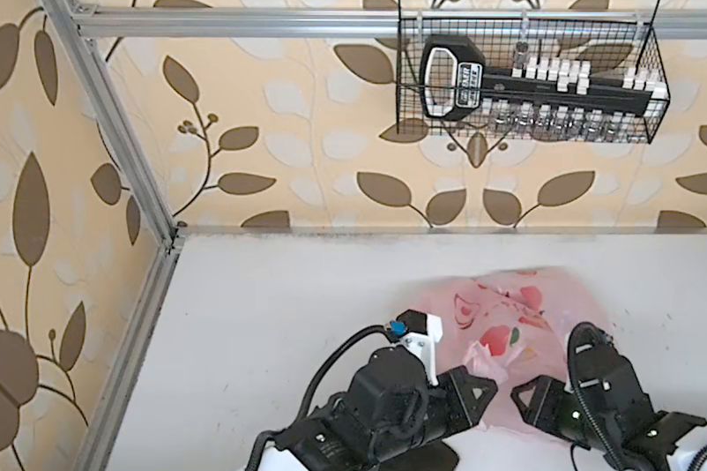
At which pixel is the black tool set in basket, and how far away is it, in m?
(457, 82), 0.860 m
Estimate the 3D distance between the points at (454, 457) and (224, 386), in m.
0.384
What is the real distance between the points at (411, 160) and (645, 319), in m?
0.490
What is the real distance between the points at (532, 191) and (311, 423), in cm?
72.7
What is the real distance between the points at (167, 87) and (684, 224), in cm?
95.8
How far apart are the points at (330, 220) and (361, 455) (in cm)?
72.0
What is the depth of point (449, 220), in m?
1.259
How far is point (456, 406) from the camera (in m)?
0.689
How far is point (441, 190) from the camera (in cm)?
120.2
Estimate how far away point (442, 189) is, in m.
1.199
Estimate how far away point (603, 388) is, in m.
0.685
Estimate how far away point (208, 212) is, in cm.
125.2
